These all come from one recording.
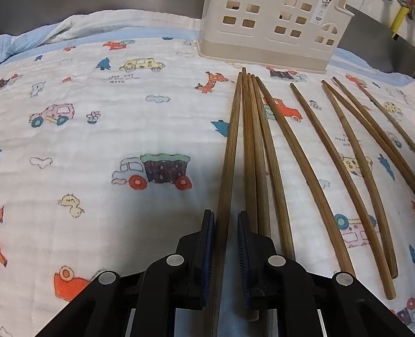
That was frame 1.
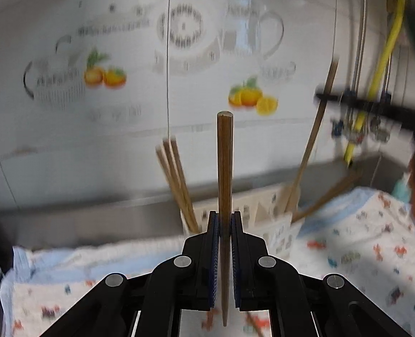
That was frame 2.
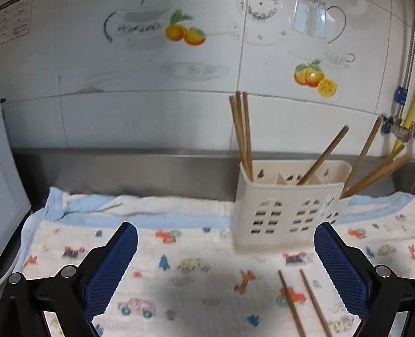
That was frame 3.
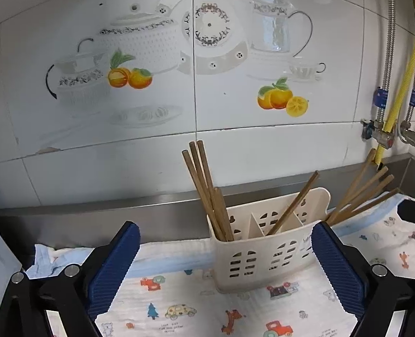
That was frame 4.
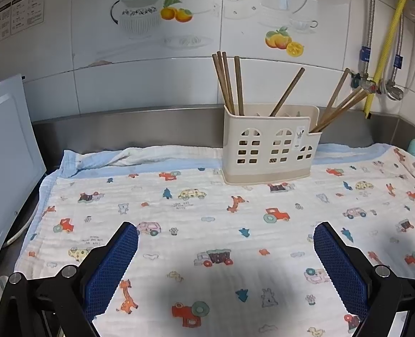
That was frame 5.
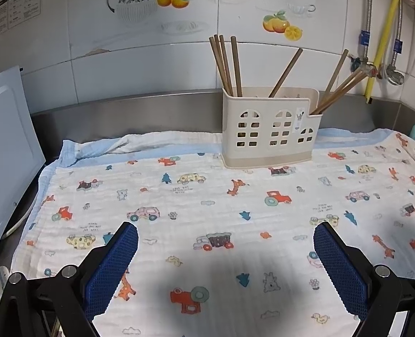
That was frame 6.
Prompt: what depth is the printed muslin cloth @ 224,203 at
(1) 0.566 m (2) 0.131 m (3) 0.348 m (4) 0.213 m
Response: 3

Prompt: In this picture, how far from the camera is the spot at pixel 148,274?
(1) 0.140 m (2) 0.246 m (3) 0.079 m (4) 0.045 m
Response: 2

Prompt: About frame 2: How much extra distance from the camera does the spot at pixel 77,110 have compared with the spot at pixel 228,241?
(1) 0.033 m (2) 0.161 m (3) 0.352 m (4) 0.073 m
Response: 2

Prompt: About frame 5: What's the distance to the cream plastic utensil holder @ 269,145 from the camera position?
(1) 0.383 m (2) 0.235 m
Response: 1

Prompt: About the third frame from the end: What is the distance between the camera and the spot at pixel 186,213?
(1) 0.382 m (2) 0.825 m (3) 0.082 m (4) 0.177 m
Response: 1

